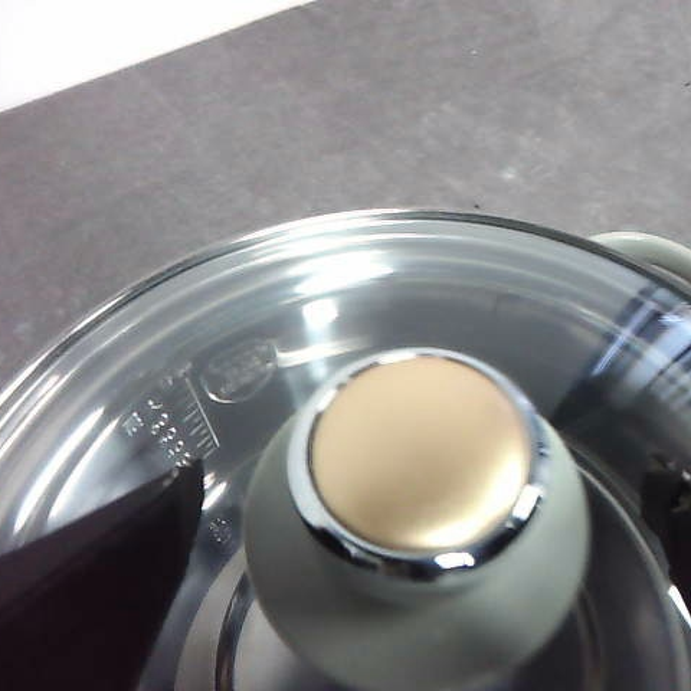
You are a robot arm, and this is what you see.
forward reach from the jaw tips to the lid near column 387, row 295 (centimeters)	11.0
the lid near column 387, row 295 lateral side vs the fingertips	left
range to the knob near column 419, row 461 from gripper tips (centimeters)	1.6
